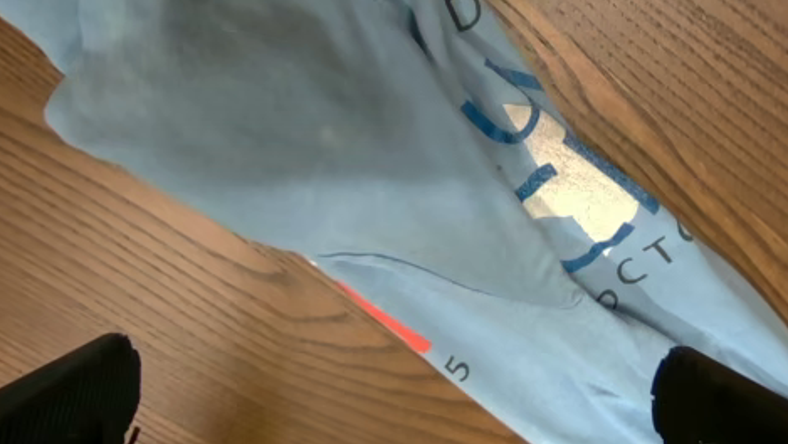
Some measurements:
How far to the side of the end effector does the fabric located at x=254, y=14 lie in m? Count left as positive. Answer: 0.055
